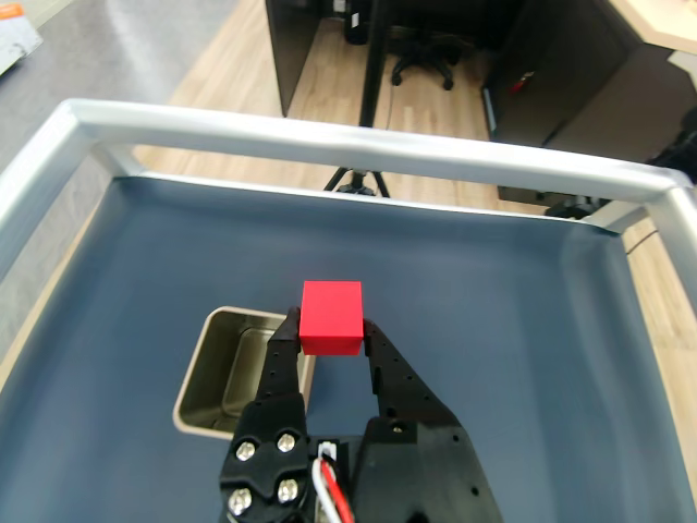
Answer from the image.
<question>camera to the point at [123, 369] distance pls
In centimeters, please. Use a full sentence.</question>
<answer>The point at [123, 369] appears at a camera distance of 27.7 cm.</answer>
<question>What's the camera depth reading for the point at [333, 156] in centimeters? Use a full sentence.</question>
<answer>From the lens, the point at [333, 156] is about 30.4 cm away.</answer>
<question>Estimate the camera's range to the point at [321, 218]. In centimeters, please. Use a full sentence.</question>
<answer>The depth at the point at [321, 218] is 37.4 cm.</answer>
<question>What's the z-distance of the point at [521, 347] from the camera in centimeters? Use a full sentence.</question>
<answer>The camera sees the point at [521, 347] at a depth of 30.7 cm.</answer>
<question>Give the depth of the point at [417, 315] relative to the camera. In centimeters, please. Use a full sentence.</question>
<answer>The camera's distance to the point at [417, 315] comes out to 31.9 cm.</answer>
<question>Camera distance of the point at [100, 362] in centimeters? Use a full sentence.</question>
<answer>Relative to the camera, the point at [100, 362] sits at a depth of 27.8 cm.</answer>
<question>camera to the point at [87, 324] distance pls
In centimeters, please. Use a full sentence.</question>
<answer>The point at [87, 324] appears at a camera distance of 29.4 cm.</answer>
